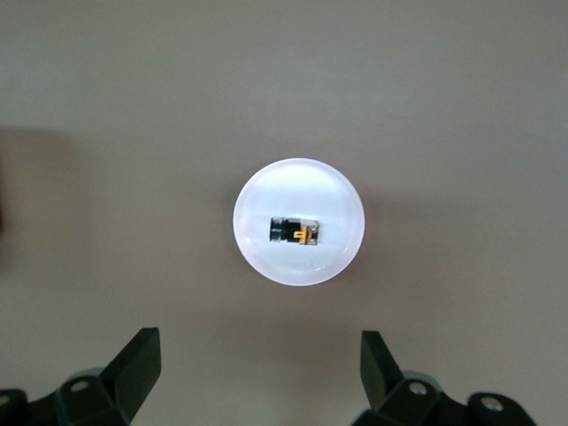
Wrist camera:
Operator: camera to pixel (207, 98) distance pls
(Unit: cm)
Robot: 47.9 cm.
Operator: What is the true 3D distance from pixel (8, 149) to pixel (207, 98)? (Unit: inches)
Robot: 12.9 in.
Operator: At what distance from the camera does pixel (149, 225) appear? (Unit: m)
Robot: 0.527 m.
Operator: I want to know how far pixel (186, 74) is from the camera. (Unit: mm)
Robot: 475 mm.
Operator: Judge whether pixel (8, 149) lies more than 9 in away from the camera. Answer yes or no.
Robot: Yes.
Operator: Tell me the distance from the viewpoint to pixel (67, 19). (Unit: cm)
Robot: 47.5 cm.
